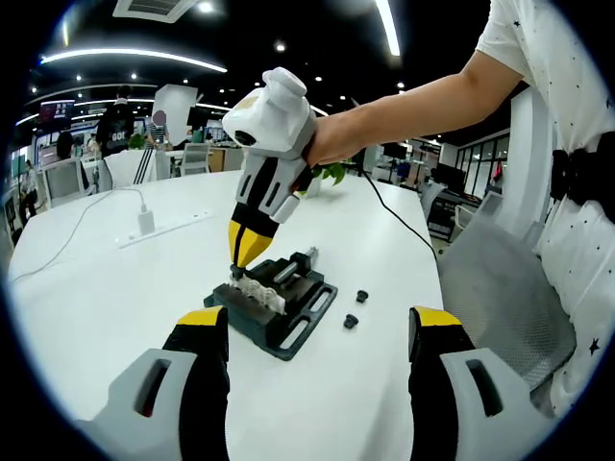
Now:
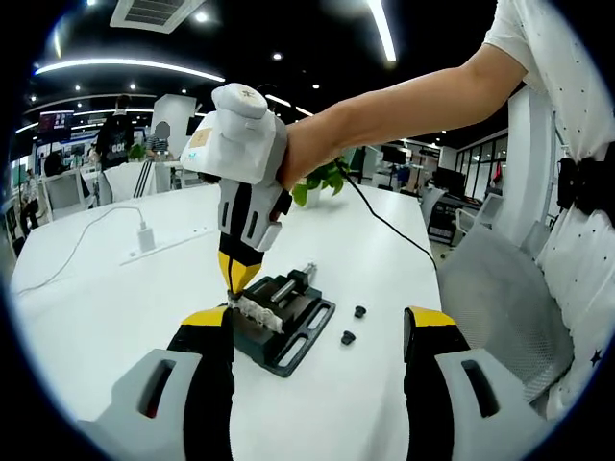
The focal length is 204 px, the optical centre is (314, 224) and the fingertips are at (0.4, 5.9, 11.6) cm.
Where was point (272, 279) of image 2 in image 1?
[273, 262]
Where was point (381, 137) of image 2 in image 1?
[399, 132]
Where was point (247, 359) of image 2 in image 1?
[248, 342]
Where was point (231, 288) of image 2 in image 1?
[235, 262]
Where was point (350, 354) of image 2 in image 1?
[352, 338]
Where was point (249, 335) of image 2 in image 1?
[250, 314]
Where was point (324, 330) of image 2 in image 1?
[326, 314]
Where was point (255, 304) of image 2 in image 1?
[257, 284]
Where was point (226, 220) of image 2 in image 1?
[245, 191]
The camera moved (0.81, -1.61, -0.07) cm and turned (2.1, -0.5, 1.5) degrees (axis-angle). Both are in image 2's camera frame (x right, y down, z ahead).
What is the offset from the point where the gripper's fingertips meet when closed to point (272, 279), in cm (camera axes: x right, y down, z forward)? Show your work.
Match in image 1: (273, 262)
Lens distortion: small
Without the rotation = (273, 262) rotated by (-2.1, 0.5, -1.5) degrees = (276, 271)
Disparity in y = 271 - 279 = -8 px, too small to triangulate
Depth by eye: about 34.4 cm
Right of the camera: about -7.5 cm
Down from the camera: about 9.6 cm
Offset = (right, down, depth) - fingertips = (-7.5, 9.6, 34.4) - (0.4, 5.9, 11.6) = (-7.9, 3.7, 22.8) cm
Would closing now pinch that exact spot? no
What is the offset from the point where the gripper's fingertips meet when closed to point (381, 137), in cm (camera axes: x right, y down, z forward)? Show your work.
Match in image 1: (399, 132)
Lens distortion: too large to triangulate
Depth by eye: about 17.4 cm
Right of the camera: about 6.4 cm
Down from the camera: about -8.3 cm
Offset = (right, down, depth) - fingertips = (6.4, -8.3, 17.4) - (0.4, 5.9, 11.6) = (6.0, -14.2, 5.8) cm
Would closing now pinch that exact spot? no
